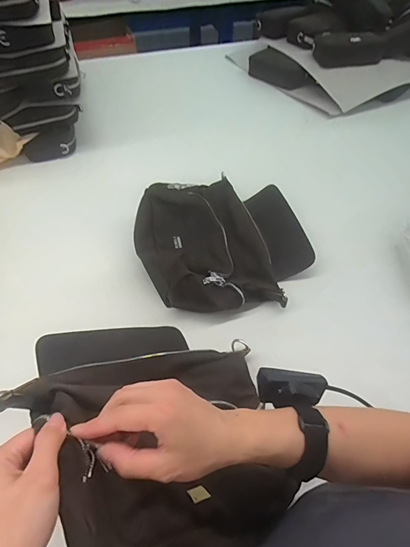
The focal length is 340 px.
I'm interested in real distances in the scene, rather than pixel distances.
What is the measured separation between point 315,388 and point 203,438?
14.2 centimetres

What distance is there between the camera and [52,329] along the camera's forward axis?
21.60 inches

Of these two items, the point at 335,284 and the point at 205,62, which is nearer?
the point at 335,284

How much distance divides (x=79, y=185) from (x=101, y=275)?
0.416m

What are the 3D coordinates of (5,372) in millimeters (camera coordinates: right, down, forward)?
(-302, 149, 517)

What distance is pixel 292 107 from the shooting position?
1.081 metres

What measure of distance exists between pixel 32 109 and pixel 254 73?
30.86 inches

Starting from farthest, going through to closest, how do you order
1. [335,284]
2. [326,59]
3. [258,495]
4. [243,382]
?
1. [326,59]
2. [335,284]
3. [243,382]
4. [258,495]

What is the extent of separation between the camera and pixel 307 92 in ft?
3.512

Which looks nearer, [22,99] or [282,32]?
[22,99]

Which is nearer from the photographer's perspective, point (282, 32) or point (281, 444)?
point (281, 444)

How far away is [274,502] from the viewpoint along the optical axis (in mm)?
374

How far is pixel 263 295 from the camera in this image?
610 millimetres

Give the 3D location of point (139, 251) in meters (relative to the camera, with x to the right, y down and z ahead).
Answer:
(-0.120, -0.040, 0.628)

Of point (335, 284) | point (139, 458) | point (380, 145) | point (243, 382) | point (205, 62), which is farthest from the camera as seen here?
point (205, 62)

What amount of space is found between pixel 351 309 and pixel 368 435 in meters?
0.370

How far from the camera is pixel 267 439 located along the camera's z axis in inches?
11.71

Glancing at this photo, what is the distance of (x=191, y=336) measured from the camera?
581 mm

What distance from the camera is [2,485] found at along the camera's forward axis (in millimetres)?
237

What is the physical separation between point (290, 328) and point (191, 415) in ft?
1.243

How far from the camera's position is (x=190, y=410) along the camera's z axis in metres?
0.281

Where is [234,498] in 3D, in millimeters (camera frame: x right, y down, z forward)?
(32, 239, 364)

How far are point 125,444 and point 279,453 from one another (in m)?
0.131
